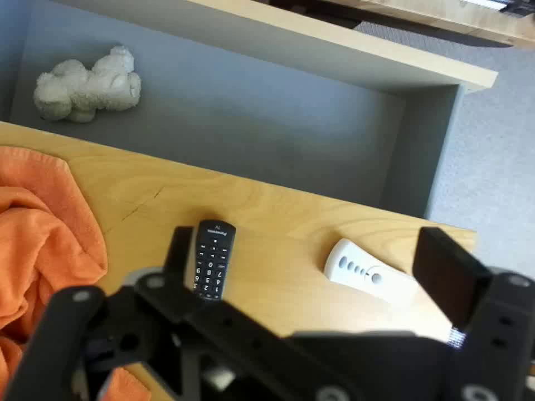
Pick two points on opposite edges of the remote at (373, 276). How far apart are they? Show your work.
Physical span ≈ 13.1 cm
Endpoints: (329, 255), (413, 296)
Span in pixels = √((413 − 329)² + (296 − 255)²) = 93 px
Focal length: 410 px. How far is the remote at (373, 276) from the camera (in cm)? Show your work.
Depth = focal length × physical span / span in pixels = 410 × 13.1 / 93 = 57.8 cm
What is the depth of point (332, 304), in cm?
58.9
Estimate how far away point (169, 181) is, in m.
0.549
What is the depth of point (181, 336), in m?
0.096
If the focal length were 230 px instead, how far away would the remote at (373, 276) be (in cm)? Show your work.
Depth = focal length × physical span / span in pixels = 230 × 13.1 / 93 = 32.4 cm
